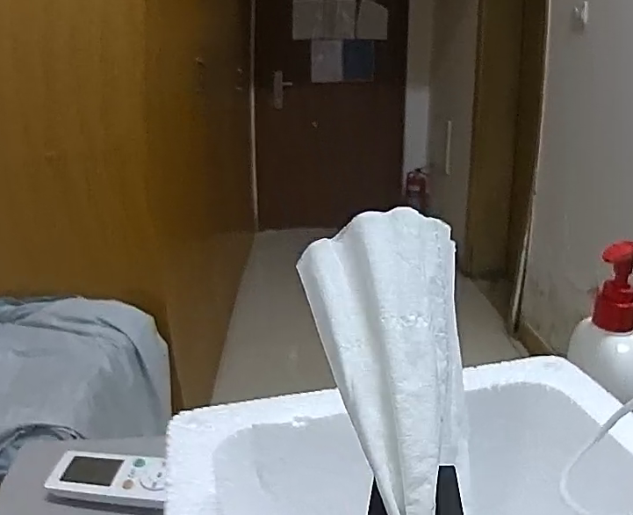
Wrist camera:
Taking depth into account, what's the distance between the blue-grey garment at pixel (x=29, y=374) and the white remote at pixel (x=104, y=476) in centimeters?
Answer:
78.4
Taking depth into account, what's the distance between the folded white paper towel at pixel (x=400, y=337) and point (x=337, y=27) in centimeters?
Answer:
369.1
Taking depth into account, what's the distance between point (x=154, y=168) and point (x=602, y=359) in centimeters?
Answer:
119.5
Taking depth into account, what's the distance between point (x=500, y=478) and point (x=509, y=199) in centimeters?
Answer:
263.5
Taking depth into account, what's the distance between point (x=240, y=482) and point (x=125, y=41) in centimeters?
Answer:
118.2
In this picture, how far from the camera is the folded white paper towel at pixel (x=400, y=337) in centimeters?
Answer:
11.1
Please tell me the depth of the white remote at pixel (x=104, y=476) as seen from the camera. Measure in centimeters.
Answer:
36.9
